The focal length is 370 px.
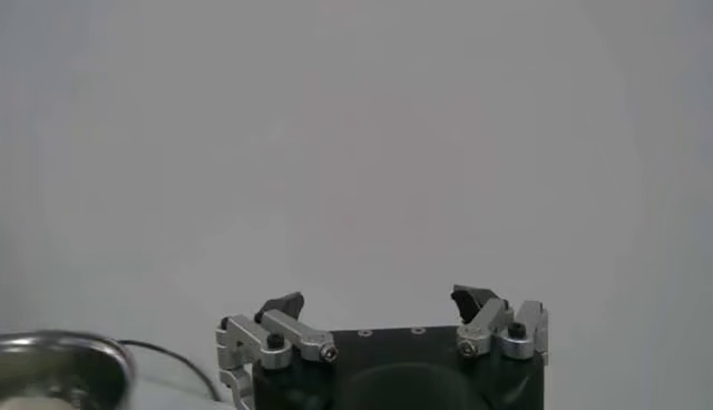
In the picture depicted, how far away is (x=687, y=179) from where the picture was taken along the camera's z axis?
12.52 inches

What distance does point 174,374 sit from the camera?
60.1 cm

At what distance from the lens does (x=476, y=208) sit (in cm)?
38.7

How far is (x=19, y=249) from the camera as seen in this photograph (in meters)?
0.709

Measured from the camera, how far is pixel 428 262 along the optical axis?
1.365 feet

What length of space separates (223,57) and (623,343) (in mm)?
563

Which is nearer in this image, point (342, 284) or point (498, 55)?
point (498, 55)

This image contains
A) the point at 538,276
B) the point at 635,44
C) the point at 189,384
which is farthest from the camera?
the point at 189,384

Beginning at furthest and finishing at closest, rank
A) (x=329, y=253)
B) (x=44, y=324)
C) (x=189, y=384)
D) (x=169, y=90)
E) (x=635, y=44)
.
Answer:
(x=44, y=324) > (x=189, y=384) > (x=169, y=90) > (x=329, y=253) > (x=635, y=44)

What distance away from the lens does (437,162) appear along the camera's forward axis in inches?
15.48

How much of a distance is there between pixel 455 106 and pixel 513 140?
0.068 meters

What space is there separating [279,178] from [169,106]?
0.206 meters

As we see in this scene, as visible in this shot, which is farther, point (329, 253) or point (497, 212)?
point (329, 253)

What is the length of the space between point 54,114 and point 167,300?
0.370 metres

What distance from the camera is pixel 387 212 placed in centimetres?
42.4

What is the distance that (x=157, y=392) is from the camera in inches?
23.30

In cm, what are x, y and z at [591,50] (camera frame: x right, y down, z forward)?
(20.8, -14.5, 32.8)

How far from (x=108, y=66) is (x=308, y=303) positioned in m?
0.470

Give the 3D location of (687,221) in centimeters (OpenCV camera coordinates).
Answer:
(29.2, 0.8, 32.4)

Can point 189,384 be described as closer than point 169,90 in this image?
No

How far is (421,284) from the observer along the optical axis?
42.4cm

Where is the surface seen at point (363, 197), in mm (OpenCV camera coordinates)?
(4, -17, 431)

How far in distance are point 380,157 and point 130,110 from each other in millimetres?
402
